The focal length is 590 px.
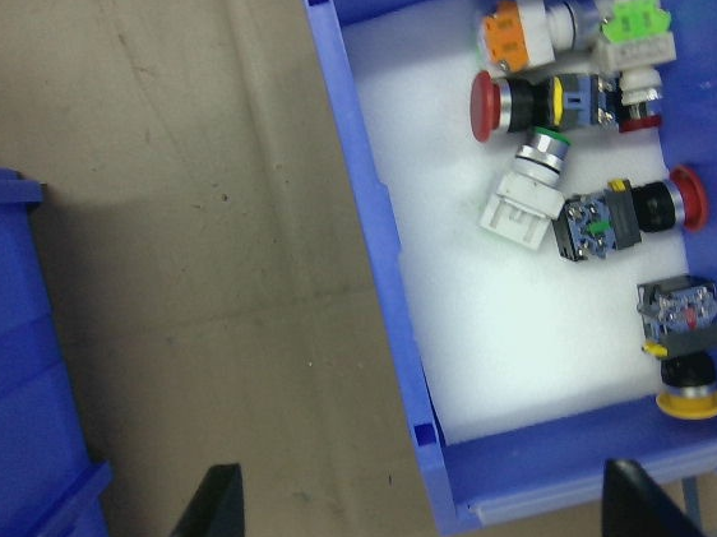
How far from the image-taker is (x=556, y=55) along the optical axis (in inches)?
12.64

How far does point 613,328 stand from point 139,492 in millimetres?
333

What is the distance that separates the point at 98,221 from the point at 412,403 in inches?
9.60

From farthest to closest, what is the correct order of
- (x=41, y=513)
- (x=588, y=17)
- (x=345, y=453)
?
1. (x=345, y=453)
2. (x=41, y=513)
3. (x=588, y=17)

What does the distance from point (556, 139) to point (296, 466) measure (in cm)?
26.8

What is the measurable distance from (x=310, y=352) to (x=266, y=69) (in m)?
0.183

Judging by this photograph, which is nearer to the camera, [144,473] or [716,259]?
[716,259]

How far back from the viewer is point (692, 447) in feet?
1.044

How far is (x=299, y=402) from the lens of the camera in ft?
1.304

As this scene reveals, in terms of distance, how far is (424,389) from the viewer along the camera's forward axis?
257 mm

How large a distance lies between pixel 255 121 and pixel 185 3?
82 mm

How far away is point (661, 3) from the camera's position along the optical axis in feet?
0.998

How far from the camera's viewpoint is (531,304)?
1.194ft

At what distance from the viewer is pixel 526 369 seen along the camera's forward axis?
370mm

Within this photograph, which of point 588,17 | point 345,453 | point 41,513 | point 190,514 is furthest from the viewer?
point 345,453

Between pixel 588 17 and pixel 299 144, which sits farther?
pixel 299 144

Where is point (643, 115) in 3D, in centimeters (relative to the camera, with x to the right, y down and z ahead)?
(15.4, -8.3, 31.3)

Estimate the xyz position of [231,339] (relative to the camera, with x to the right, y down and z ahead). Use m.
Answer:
(-0.083, 0.047, 0.392)

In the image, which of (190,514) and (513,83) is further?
(513,83)

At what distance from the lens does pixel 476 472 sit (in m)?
0.345

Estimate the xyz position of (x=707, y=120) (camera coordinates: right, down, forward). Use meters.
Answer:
(0.178, -0.076, 0.294)

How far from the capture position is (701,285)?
1.070 feet

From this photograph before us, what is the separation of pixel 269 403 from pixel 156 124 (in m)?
0.195
